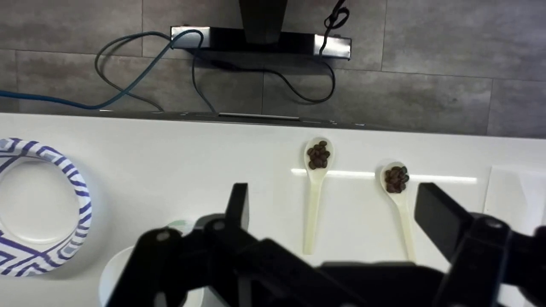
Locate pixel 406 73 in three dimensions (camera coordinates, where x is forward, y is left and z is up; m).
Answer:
(1.215, -0.513, 0.321)

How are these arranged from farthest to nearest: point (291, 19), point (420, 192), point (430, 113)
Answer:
1. point (430, 113)
2. point (291, 19)
3. point (420, 192)

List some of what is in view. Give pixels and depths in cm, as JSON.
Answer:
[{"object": "patterned paper bowl", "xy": [81, 188], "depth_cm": 33.6}]

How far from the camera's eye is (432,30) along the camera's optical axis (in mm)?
1195

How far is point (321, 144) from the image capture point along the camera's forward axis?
0.369m

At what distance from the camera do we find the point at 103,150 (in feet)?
1.206

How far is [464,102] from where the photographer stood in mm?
1234

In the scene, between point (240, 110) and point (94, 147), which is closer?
point (94, 147)

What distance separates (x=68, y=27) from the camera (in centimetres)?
116.5

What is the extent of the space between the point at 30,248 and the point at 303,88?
1.012 m

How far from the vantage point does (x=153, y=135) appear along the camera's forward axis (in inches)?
14.49

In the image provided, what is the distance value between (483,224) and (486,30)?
140.4cm

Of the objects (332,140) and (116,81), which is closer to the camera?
(332,140)

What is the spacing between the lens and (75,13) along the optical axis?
1158 millimetres

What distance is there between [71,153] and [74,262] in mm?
134

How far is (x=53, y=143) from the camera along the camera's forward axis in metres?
0.364

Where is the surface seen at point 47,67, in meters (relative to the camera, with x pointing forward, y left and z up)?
(1.184, 0.857, 0.335)

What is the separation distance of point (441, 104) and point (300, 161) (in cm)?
108.1
